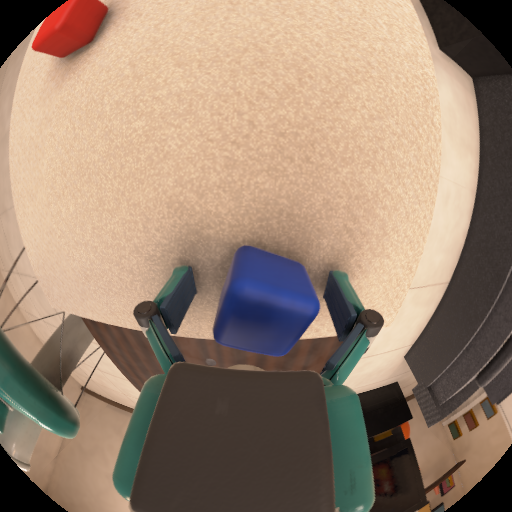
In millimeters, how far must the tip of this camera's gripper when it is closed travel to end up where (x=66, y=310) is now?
279

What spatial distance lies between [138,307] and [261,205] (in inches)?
3.69

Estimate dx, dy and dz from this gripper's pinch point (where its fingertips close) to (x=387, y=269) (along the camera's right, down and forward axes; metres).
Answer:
(0.109, -0.007, 0.000)

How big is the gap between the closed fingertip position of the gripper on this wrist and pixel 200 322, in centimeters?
7.1

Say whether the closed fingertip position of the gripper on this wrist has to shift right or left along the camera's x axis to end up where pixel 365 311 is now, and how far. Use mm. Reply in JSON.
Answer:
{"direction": "right", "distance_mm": 56}

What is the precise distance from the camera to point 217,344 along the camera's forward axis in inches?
11.54

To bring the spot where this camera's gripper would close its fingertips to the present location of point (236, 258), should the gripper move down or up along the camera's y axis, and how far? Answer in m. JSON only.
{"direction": "up", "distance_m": 0.017}

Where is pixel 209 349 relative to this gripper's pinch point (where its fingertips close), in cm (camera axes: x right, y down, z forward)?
(-8.4, 14.5, 16.5)

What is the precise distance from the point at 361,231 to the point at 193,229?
11.6 centimetres

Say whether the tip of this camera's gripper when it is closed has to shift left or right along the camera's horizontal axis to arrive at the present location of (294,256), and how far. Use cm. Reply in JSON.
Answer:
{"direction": "right", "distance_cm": 2.4}

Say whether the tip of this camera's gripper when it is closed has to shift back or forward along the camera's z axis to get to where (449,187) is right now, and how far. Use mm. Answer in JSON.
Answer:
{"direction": "forward", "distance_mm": 402}

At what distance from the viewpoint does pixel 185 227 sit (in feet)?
0.394

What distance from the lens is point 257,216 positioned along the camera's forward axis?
11.7 cm

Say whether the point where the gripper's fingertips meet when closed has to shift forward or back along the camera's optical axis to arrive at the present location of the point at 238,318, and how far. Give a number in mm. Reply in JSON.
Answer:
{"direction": "back", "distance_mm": 46}

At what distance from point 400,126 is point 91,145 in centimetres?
22.4

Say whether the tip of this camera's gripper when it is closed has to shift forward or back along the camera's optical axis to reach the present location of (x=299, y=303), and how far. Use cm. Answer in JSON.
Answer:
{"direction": "back", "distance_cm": 4.8}

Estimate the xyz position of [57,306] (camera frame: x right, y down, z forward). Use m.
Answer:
(-0.295, 0.075, 0.167)

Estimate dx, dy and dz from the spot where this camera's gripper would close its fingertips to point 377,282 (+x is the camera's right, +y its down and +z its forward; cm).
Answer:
(10.2, 0.4, 0.6)

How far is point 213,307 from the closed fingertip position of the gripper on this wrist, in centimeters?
4.7

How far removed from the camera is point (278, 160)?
102 mm
